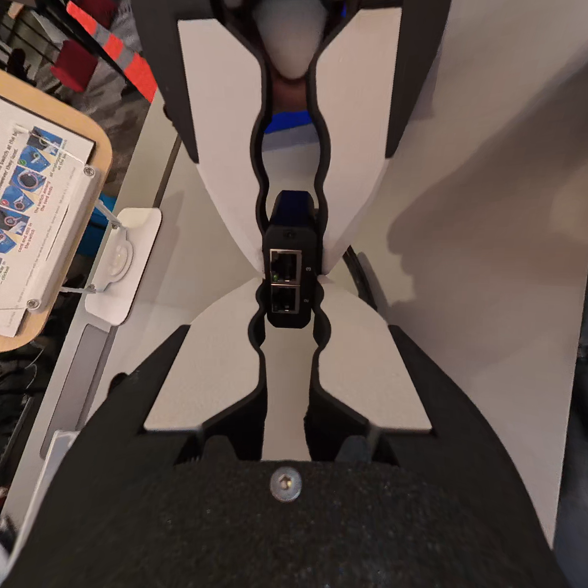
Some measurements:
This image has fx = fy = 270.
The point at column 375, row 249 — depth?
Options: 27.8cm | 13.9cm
27.8cm
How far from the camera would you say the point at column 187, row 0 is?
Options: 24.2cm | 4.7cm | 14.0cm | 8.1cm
8.1cm
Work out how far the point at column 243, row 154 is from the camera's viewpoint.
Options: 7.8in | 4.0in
4.0in
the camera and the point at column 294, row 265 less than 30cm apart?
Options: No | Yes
Yes
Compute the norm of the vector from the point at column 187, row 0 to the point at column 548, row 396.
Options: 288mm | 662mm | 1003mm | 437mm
288mm
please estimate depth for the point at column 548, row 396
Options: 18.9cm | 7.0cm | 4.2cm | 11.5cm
18.9cm
